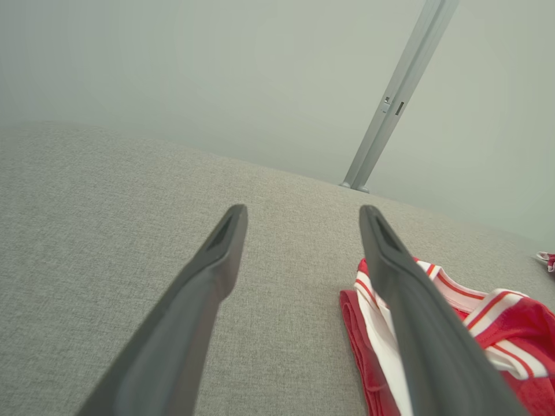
- Could you estimate how far the spot at pixel (129, 294) is from the camera?
- Depth: 22 cm.
- From the camera's point of view, is the garment at (377, 331) more than 10 cm away? True or false?
- True
- I want to know how far the spot at pixel (192, 351) is from the camera.
- The spot at pixel (192, 351) sits about 7 cm away.
- Estimate depth: the spot at pixel (10, 216).
- The camera is 25 cm from the spot at pixel (10, 216).
- Which has the larger distance to the camera, the spot at pixel (264, 136) or the spot at pixel (244, 342)?
- The spot at pixel (264, 136), by depth.
- Where along the depth axis is the spot at pixel (182, 307), counting from the camera?
- The depth is 7 cm.
